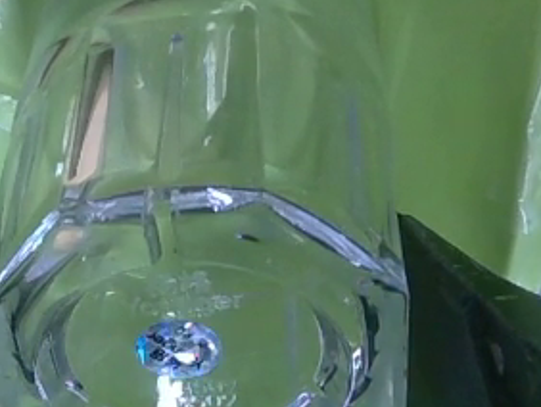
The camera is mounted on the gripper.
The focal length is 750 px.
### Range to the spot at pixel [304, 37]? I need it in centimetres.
11.5 cm.

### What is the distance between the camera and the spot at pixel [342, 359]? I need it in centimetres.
11.0 cm.

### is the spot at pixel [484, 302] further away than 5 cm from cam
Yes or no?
Yes.

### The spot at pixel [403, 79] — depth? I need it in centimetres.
16.5 cm.

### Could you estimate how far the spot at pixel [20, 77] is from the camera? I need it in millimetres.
190 mm.

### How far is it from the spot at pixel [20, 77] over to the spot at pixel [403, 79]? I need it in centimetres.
9.7 cm.

